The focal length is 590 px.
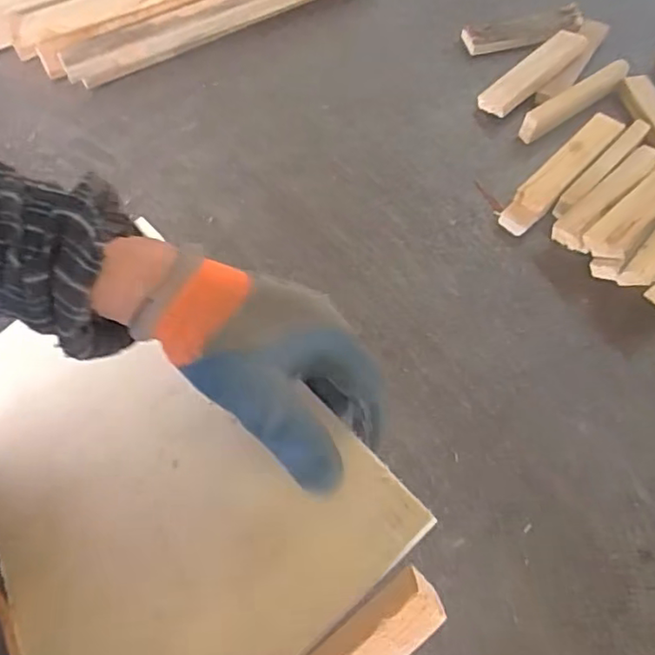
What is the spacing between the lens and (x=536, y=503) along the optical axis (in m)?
0.525

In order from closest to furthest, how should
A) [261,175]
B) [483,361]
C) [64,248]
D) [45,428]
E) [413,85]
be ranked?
[64,248], [45,428], [483,361], [261,175], [413,85]

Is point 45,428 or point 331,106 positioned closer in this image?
point 45,428

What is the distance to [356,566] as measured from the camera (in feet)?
0.974

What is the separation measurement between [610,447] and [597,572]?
0.365 feet

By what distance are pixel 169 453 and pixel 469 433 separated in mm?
285

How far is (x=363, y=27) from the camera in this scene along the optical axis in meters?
0.806

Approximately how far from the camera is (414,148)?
697mm

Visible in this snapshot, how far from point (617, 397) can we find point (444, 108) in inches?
15.63

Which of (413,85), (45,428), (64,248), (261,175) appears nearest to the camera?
(64,248)

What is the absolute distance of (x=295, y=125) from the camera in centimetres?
71.9

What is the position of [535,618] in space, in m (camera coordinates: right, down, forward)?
(0.170, 0.239, 0.485)

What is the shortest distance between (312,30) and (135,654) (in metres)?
0.762

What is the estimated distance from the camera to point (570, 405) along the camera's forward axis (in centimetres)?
56.0

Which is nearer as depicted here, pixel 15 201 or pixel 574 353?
pixel 15 201

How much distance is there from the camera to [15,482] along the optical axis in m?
0.443

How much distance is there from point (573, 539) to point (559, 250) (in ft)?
0.972

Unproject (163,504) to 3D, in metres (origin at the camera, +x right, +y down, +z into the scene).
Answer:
(-0.102, 0.110, 0.369)

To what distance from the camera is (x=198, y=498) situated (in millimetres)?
360

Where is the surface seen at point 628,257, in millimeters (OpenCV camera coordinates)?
(302, -70, 594)

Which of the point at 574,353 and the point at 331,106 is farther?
the point at 331,106

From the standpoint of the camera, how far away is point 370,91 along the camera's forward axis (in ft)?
2.442

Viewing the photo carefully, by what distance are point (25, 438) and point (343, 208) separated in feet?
1.277
